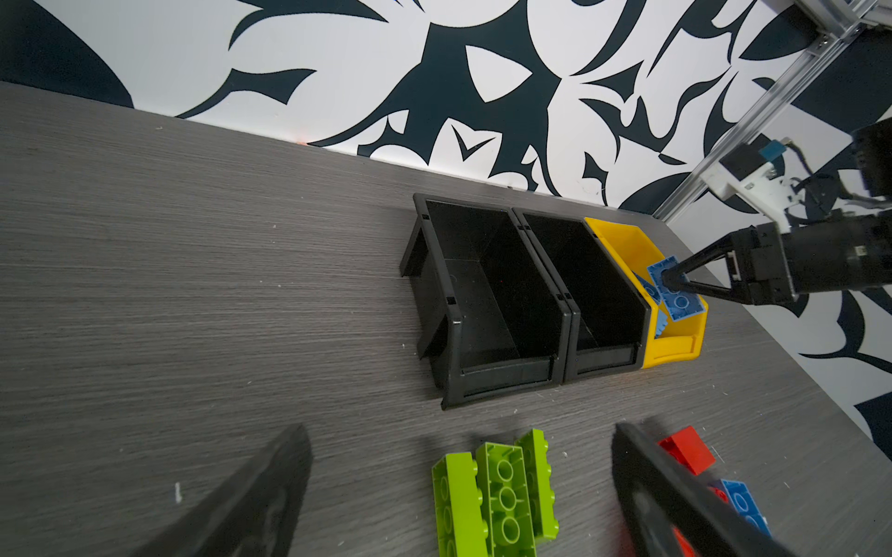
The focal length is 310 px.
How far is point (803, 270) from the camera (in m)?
0.27
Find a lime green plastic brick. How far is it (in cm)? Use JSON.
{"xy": [456, 494], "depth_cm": 19.6}
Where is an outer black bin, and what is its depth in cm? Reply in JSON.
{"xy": [494, 310], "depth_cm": 35.8}
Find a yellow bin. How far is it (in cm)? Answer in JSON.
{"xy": [627, 242], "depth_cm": 46.8}
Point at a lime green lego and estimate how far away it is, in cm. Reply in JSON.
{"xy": [500, 478], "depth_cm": 21.8}
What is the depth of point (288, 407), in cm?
22.0
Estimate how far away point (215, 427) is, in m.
0.20
